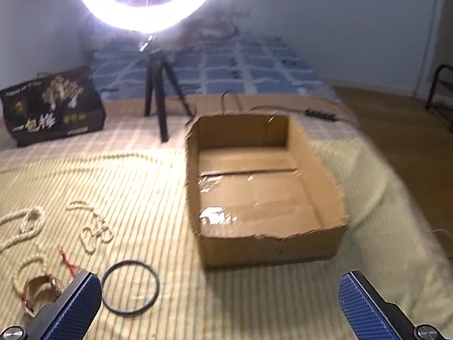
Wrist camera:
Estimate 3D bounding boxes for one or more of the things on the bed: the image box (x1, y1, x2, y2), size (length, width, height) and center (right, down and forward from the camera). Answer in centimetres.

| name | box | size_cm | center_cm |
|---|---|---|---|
| brown cardboard box | [186, 114, 348, 268] | [26.6, 18.4, 6.4] | [4.0, 0.8, 38.3] |

